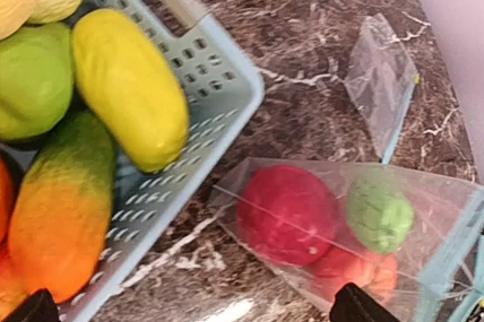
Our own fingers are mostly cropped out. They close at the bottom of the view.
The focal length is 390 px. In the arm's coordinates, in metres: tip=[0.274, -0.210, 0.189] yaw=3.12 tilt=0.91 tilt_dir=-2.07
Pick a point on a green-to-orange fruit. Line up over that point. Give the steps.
Green-to-orange fruit: at (63, 210)
Going straight down, the gripper lands at: (94, 280)
Gap right in the picture ≈ -0.017 m
Gap up in the picture ≈ 0.033 m
Picture right, in the arm's axes = (cos(yaw), sin(yaw)) = (cos(3.12), sin(3.12)) = (-1.000, 0.022)
Picture up, in the arm's axes = (-sin(yaw), cos(yaw)) = (-0.022, -1.000)
Move = gap right × picture right + gap up × picture up = -0.017 × (-1.000, 0.022) + 0.033 × (-0.022, -1.000) = (0.016, -0.033) m
Target = tip + move = (0.274, -0.210) + (0.016, -0.033) = (0.290, -0.243) m
Distance to move = √(0.016² + (-0.033)²) = 0.037 m
Lined up to begin with (within 0.02 m)? 0.037 ≥ 0.02, so no
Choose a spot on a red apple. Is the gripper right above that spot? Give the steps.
Red apple: at (286, 211)
Going straight down, the gripper lands at: (94, 280)
Gap right in the picture ≈ 0.122 m
Gap up in the picture ≈ 0.037 m
Picture right, in the arm's axes = (cos(yaw), sin(yaw)) = (cos(3.12), sin(3.12)) = (-1.000, 0.022)
Picture up, in the arm's axes = (-sin(yaw), cos(yaw)) = (-0.022, -1.000)
Move = gap right × picture right + gap up × picture up = 0.122 × (-1.000, 0.022) + 0.037 × (-0.022, -1.000) = (-0.123, -0.034) m
Target = tip + move = (0.274, -0.210) + (-0.123, -0.034) = (0.151, -0.244) m
Distance to move = √((-0.123)² + (-0.034)²) = 0.128 m
Lined up (within 0.02 m)? 0.128 ≥ 0.02, so no
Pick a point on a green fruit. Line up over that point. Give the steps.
Green fruit: at (18, 78)
Going straight down, the gripper lands at: (94, 280)
Gap right in the picture ≈ -0.045 m
Gap up in the picture ≈ 0.100 m
Picture right, in the arm's axes = (cos(yaw), sin(yaw)) = (cos(3.12), sin(3.12)) = (-1.000, 0.022)
Picture up, in the arm's axes = (-sin(yaw), cos(yaw)) = (-0.022, -1.000)
Move = gap right × picture right + gap up × picture up = -0.045 × (-1.000, 0.022) + 0.100 × (-0.022, -1.000) = (0.043, -0.101) m
Target = tip + move = (0.274, -0.210) + (0.043, -0.101) = (0.317, -0.311) m
Distance to move = √(0.043² + (-0.101)²) = 0.110 m
Lined up to begin with (within 0.02 m)? 0.110 ≥ 0.02, so no
